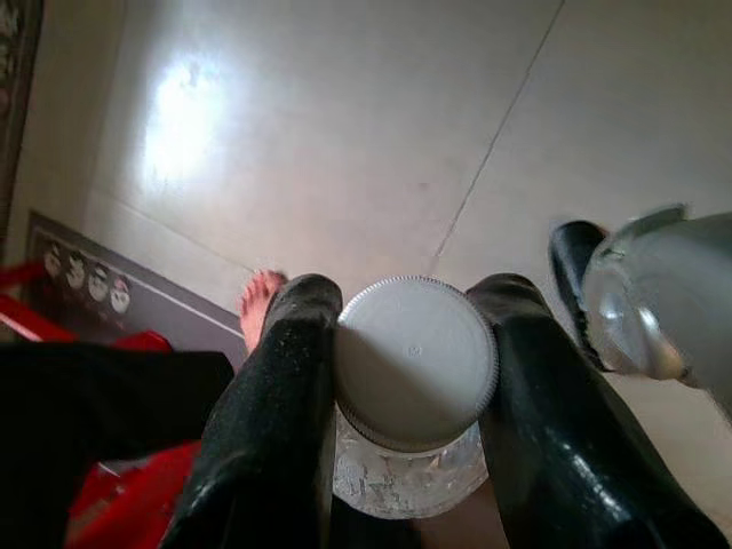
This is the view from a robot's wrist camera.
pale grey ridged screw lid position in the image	(415, 361)
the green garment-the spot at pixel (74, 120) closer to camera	not in view
